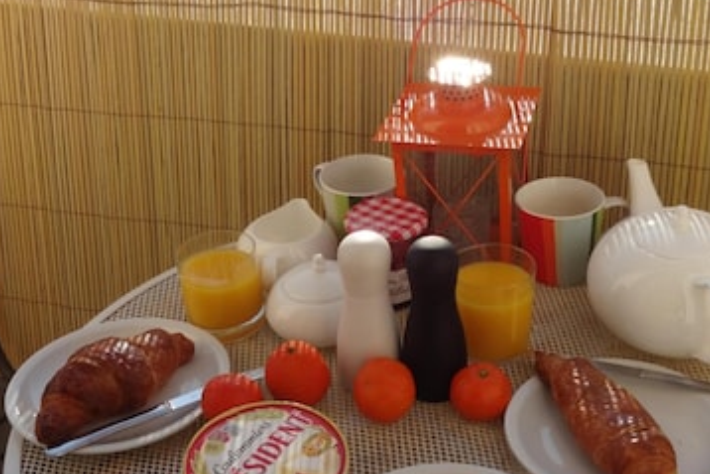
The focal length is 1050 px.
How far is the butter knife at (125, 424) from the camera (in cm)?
100.6
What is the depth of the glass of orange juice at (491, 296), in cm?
109.0
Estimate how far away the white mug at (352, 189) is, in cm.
131.6
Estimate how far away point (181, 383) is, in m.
1.094
